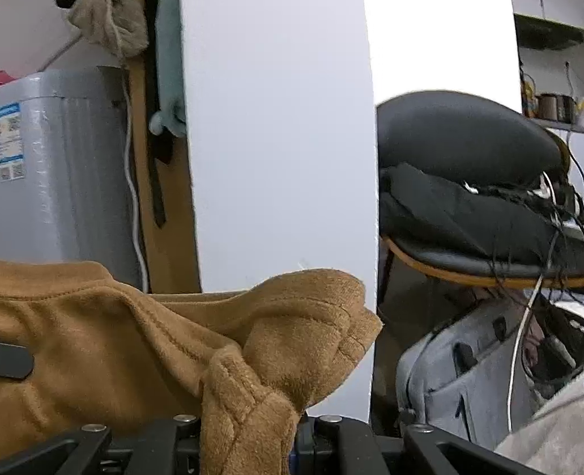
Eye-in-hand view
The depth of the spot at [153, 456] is 7 cm.
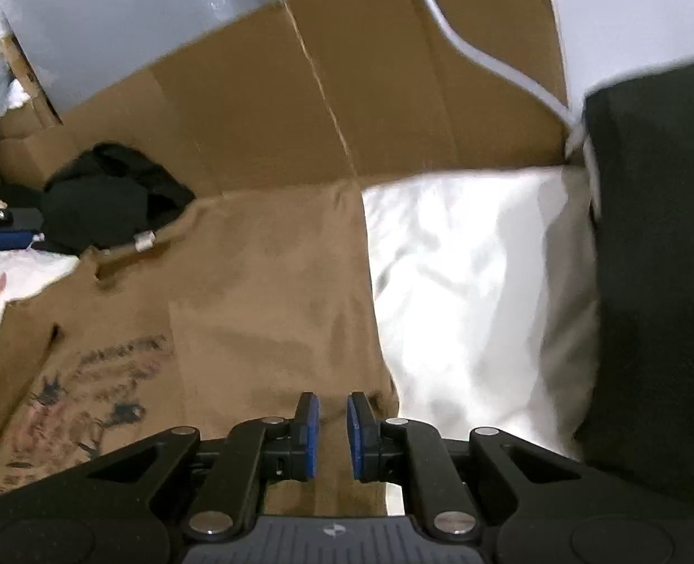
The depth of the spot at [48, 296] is 47 cm.
